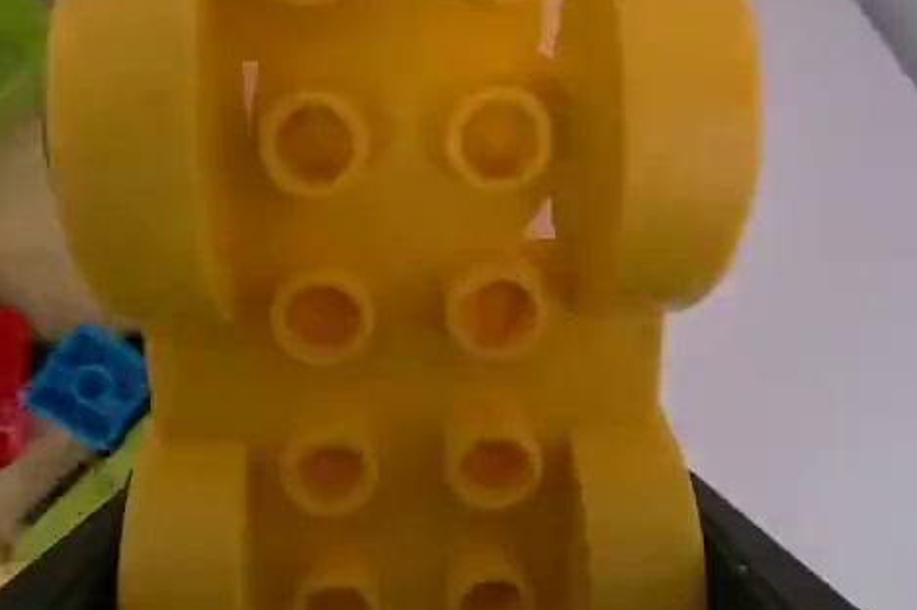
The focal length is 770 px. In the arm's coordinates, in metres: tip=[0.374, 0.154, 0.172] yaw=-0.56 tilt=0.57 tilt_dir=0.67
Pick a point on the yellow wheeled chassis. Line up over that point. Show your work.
Yellow wheeled chassis: at (403, 212)
Where the gripper would land: (411, 515)
Gap right in the picture ~ -0.006 m
Gap up in the picture ~ 0.035 m
Picture right, in the arm's axes = (cos(yaw), sin(yaw)) = (cos(-0.56), sin(-0.56)) = (0.847, -0.531)
Picture up, in the arm's axes = (-sin(yaw), cos(yaw)) = (0.531, 0.847)
Move = gap right * picture right + gap up * picture up = -0.006 * (0.847, -0.531) + 0.035 * (0.531, 0.847) = (0.014, 0.033) m
Goal = tip + move = (0.374, 0.154) + (0.014, 0.033) = (0.388, 0.187) m
Length of the move = sqrt(0.014**2 + 0.033**2) = 0.036 m
Lined up before moving (within 0.02 m)? 0.036 >= 0.02, so no
